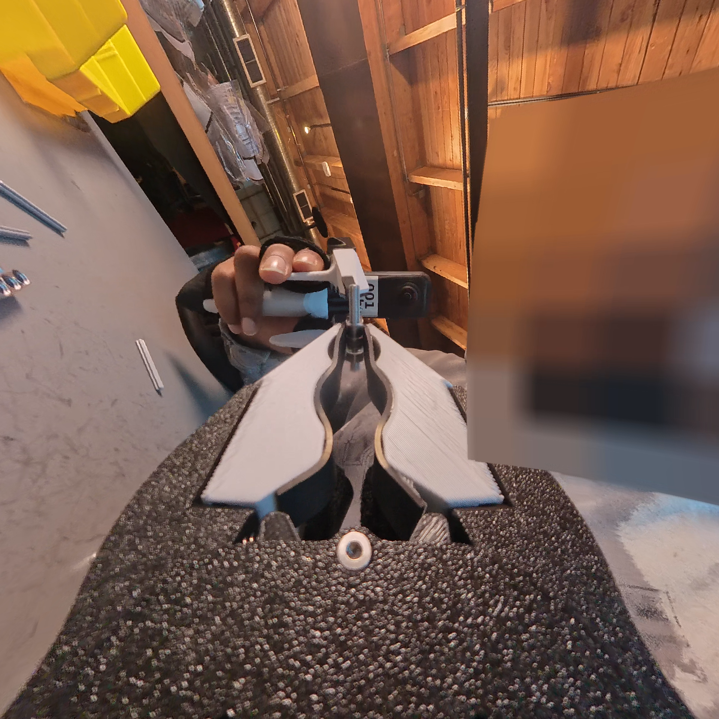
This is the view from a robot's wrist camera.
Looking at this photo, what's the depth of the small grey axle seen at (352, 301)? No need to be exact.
I'd estimate 14 cm.
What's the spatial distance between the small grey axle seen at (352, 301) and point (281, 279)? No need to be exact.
Roughly 6 cm.
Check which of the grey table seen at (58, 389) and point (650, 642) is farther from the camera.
Point (650, 642) is the more distant one.
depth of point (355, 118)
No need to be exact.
About 371 cm from the camera.
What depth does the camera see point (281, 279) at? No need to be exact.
Maybe 17 cm.
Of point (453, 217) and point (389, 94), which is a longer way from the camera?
Point (453, 217) is the farther one.
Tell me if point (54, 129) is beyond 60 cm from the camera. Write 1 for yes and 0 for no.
0
